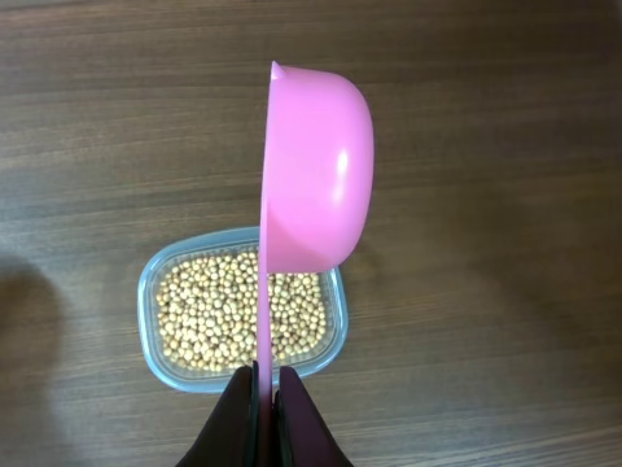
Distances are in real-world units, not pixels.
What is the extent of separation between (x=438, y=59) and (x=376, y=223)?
0.664 feet

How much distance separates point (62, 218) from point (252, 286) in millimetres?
201

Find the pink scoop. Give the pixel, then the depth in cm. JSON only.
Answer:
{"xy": [316, 170], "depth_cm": 11.3}

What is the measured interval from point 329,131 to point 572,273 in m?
0.427

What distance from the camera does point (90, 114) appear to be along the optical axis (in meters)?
0.405

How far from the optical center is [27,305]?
0.362 meters

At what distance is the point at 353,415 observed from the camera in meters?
0.390

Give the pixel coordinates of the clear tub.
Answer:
(150, 278)

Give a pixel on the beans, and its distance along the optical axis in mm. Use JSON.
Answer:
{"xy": [226, 311], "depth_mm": 337}

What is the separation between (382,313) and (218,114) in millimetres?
258

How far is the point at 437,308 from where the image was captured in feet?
1.383

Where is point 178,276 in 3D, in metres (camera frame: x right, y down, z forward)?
(-0.110, 0.036, 0.337)

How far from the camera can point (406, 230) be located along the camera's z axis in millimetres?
432

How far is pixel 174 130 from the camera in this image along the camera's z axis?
0.415m

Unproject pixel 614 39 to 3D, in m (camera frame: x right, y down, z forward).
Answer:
(0.344, -0.221, 0.515)

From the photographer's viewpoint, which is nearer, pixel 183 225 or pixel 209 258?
pixel 209 258

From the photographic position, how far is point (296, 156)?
0.113m

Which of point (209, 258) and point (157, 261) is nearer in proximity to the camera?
point (157, 261)

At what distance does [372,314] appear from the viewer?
0.410 m

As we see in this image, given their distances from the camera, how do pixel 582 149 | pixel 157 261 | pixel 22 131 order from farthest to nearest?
1. pixel 582 149
2. pixel 22 131
3. pixel 157 261
